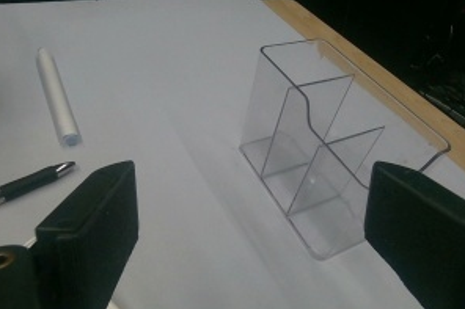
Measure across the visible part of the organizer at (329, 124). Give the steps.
Real size: about 11.3 cm
Edge pixels: (268, 190), (373, 80)
Size in the image = sqrt((373 - 268)^2 + (190 - 80)^2) = 152 px
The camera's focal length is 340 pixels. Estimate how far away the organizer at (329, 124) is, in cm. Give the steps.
Depth = focal length * real size / size in the image = 340 * 11.3 / 152 = 25.3 cm
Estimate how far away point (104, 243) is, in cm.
7.0
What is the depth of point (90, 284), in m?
0.06
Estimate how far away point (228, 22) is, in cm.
48.6
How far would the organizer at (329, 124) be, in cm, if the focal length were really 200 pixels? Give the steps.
Depth = focal length * real size / size in the image = 200 * 11.3 / 152 = 14.9 cm
